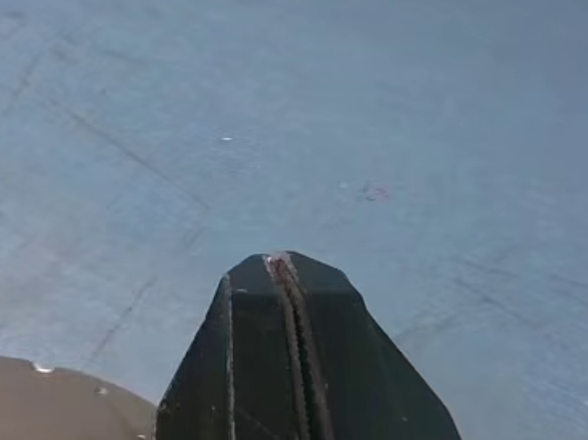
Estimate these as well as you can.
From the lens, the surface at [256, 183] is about 26.2 cm away.
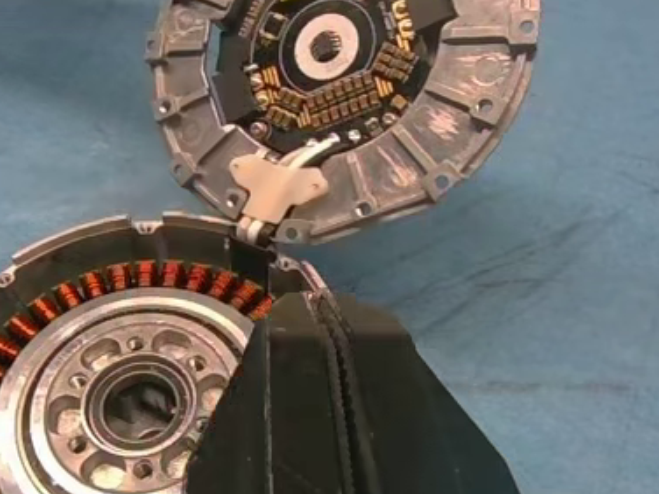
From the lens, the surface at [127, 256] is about 16.5 cm away.
